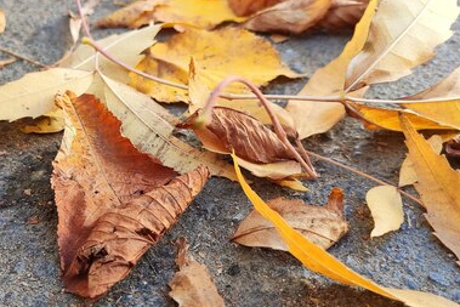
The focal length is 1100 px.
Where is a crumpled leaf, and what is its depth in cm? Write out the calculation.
Position in the image: (111, 198)
Edge pixels: (96, 98), (113, 283)
Apparent size = sqrt((113 - 96)**2 + (283 - 98)**2) = 186 px
True size ~ 5.6 cm
Depth = focal length * true size / apparent size = 1100 * 5.6 / 186 = 33.1 cm
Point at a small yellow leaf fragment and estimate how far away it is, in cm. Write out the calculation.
Position in the image: (385, 209)
Edge pixels: (382, 185), (386, 233)
Apparent size = sqrt((386 - 382)**2 + (233 - 185)**2) = 48 px
True size ~ 1.5 cm
Depth = focal length * true size / apparent size = 1100 * 1.5 / 48 = 34.4 cm
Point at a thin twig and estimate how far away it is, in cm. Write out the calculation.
Position in the image: (365, 176)
Edge pixels: (306, 151), (424, 203)
Apparent size = sqrt((424 - 306)**2 + (203 - 151)**2) = 129 px
True size ~ 4.1 cm
Depth = focal length * true size / apparent size = 1100 * 4.1 / 129 = 35.0 cm
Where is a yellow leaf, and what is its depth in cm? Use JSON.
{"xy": [353, 277], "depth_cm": 29.3}
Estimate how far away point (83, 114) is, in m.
0.35
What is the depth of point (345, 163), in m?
0.36
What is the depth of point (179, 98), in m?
0.39
